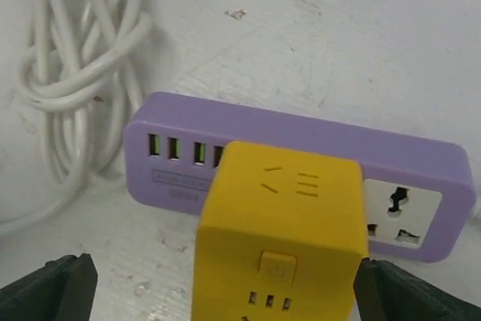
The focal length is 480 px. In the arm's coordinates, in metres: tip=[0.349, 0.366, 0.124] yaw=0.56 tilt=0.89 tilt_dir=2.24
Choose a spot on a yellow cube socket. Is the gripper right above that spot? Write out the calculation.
Yellow cube socket: at (280, 243)
Where the gripper would land: (231, 261)
Gap right in the picture: about 0.017 m
Gap up in the picture: about 0.007 m
Picture right, in the arm's axes = (cos(yaw), sin(yaw)) = (cos(0.56), sin(0.56)) = (0.847, 0.531)
Picture up, in the arm's axes = (-sin(yaw), cos(yaw)) = (-0.531, 0.847)
Move = gap right * picture right + gap up * picture up = 0.017 * (0.847, 0.531) + 0.007 * (-0.531, 0.847) = (0.011, 0.015) m
Goal = tip + move = (0.349, 0.366) + (0.011, 0.015) = (0.360, 0.381) m
Distance to move = sqrt(0.011^2 + 0.015^2) = 0.019 m
Lined up (within 0.02 m)? 0.019 < 0.02, so yes
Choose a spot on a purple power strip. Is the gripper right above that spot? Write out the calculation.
Purple power strip: at (183, 127)
Where the gripper would land: (231, 261)
Gap right in the picture: about -0.027 m
Gap up in the picture: about 0.056 m
Picture right, in the arm's axes = (cos(yaw), sin(yaw)) = (cos(0.56), sin(0.56)) = (0.847, 0.531)
Picture up, in the arm's axes = (-sin(yaw), cos(yaw)) = (-0.531, 0.847)
Move = gap right * picture right + gap up * picture up = -0.027 * (0.847, 0.531) + 0.056 * (-0.531, 0.847) = (-0.053, 0.033) m
Goal = tip + move = (0.349, 0.366) + (-0.053, 0.033) = (0.296, 0.399) m
Distance to move = sqrt((-0.053)^2 + 0.033^2) = 0.062 m
Lined up (within 0.02 m)? 0.062 >= 0.02, so no
